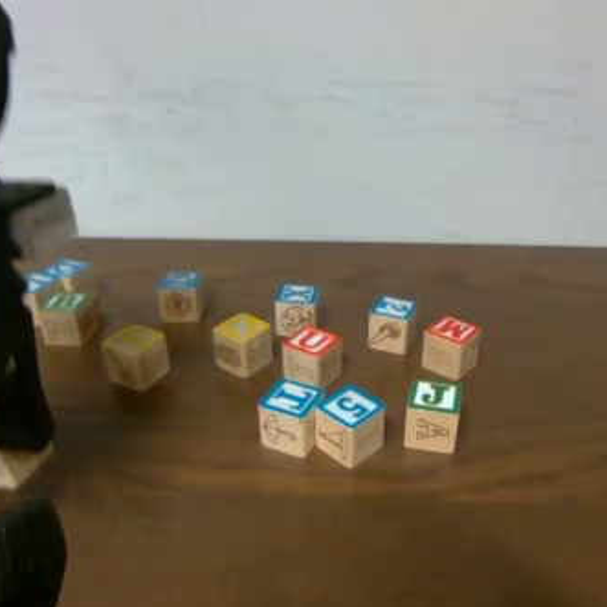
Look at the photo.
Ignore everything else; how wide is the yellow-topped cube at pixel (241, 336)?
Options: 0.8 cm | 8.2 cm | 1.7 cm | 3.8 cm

3.8 cm

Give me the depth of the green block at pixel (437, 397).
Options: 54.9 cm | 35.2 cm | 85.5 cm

35.2 cm

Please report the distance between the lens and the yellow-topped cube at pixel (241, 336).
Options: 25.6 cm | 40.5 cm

40.5 cm

